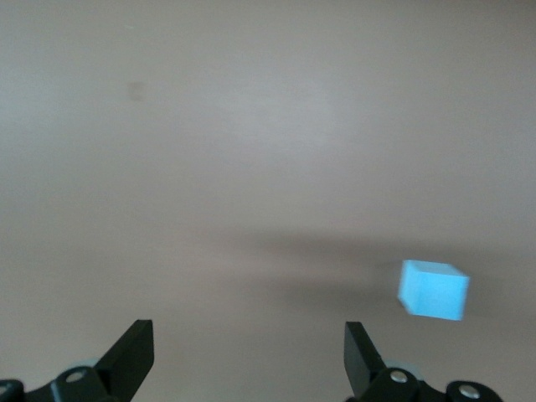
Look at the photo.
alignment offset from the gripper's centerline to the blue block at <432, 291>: right: 22.5 cm; down: 7.6 cm
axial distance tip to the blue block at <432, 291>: 26.0 cm
